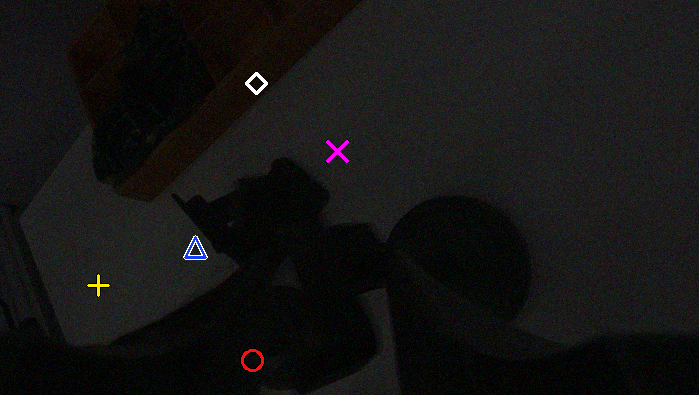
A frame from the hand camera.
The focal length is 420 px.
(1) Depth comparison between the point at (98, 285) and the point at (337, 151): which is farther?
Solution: the point at (98, 285)
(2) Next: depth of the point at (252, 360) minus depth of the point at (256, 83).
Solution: -33.3 cm
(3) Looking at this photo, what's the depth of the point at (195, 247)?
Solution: 45.3 cm
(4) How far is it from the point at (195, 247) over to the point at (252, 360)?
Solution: 37.5 cm
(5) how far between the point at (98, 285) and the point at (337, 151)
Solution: 35.4 cm
